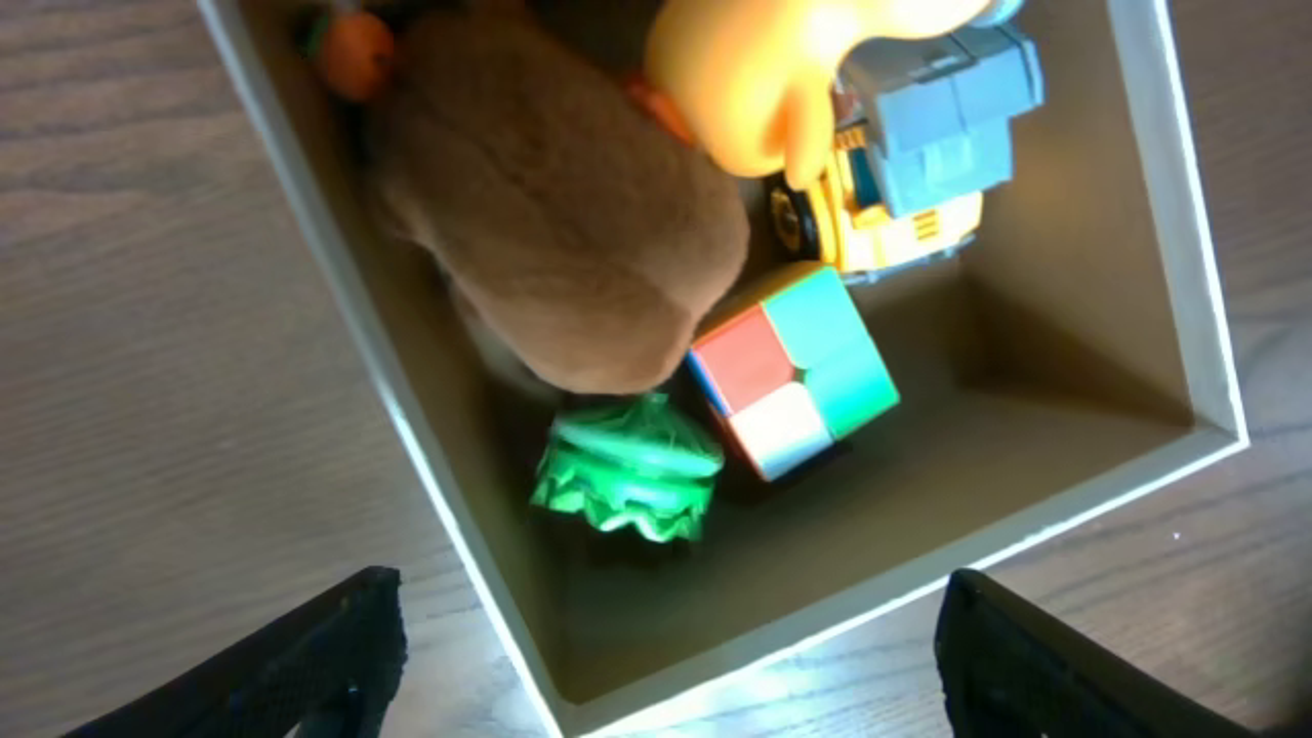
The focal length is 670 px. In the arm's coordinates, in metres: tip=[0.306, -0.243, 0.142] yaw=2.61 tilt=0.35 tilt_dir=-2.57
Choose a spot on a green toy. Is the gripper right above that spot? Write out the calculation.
Green toy: pixel (622, 472)
Where the gripper would land: (600, 438)
Offset right in the picture ≈ 0.006 m
Offset up in the picture ≈ -0.009 m
Picture right, in the arm's axes = (cos(yaw), sin(yaw)) = (cos(2.61), sin(2.61)) = (-0.862, 0.507)
Picture up, in the arm's axes = (-sin(yaw), cos(yaw)) = (-0.507, -0.862)
Move = offset right * picture right + offset up * picture up = 0.006 * (-0.862, 0.507) + (-0.009) * (-0.507, -0.862) = (-0.001, 0.011) m
New position = tip + move = (0.306, -0.243) + (-0.001, 0.011) = (0.305, -0.232) m
Distance to move = sqrt((-0.001)^2 + 0.011^2) = 0.011 m
Lined up (within 0.02 m)? 0.011 < 0.02, so yes
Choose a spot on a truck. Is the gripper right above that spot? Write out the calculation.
Truck: pixel (915, 152)
Where the gripper would land: (600, 438)
Offset right in the picture ≈ 0.079 m
Offset up in the picture ≈ 0.079 m
Picture right, in the arm's axes = (cos(yaw), sin(yaw)) = (cos(2.61), sin(2.61)) = (-0.862, 0.507)
Picture up, in the arm's axes = (-sin(yaw), cos(yaw)) = (-0.507, -0.862)
Move = offset right * picture right + offset up * picture up = 0.079 * (-0.862, 0.507) + 0.079 * (-0.507, -0.862) = (-0.108, -0.028) m
New position = tip + move = (0.306, -0.243) + (-0.108, -0.028) = (0.198, -0.271) m
Distance to move = sqrt((-0.108)^2 + (-0.028)^2) = 0.112 m
Lined up (within 0.02 m)? 0.112 >= 0.02, so no
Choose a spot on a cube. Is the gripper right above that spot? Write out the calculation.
Cube: pixel (792, 370)
Where the gripper would land: (600, 438)
Offset right in the picture ≈ 0.056 m
Offset up in the picture ≈ 0.020 m
Picture right, in the arm's axes = (cos(yaw), sin(yaw)) = (cos(2.61), sin(2.61)) = (-0.862, 0.507)
Picture up, in the arm's axes = (-sin(yaw), cos(yaw)) = (-0.507, -0.862)
Move = offset right * picture right + offset up * picture up = 0.056 * (-0.862, 0.507) + 0.020 * (-0.507, -0.862) = (-0.058, 0.011) m
New position = tip + move = (0.306, -0.243) + (-0.058, 0.011) = (0.248, -0.232) m
Distance to move = sqrt((-0.058)^2 + 0.011^2) = 0.059 m
Lined up (within 0.02 m)? 0.059 >= 0.02, so no
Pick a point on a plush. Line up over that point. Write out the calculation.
Plush: pixel (564, 226)
Where the gripper would land: (600, 438)
Offset right in the picture ≈ -0.010 m
Offset up in the picture ≈ 0.058 m
Picture right, in the arm's axes = (cos(yaw), sin(yaw)) = (cos(2.61), sin(2.61)) = (-0.862, 0.507)
Picture up, in the arm's axes = (-sin(yaw), cos(yaw)) = (-0.507, -0.862)
Move = offset right * picture right + offset up * picture up = -0.010 * (-0.862, 0.507) + 0.058 * (-0.507, -0.862) = (-0.021, -0.055) m
New position = tip + move = (0.306, -0.243) + (-0.021, -0.055) = (0.285, -0.298) m
Distance to move = sqrt((-0.021)^2 + (-0.055)^2) = 0.059 m
Already lined up (within 0.02 m)? 0.059 >= 0.02, so no
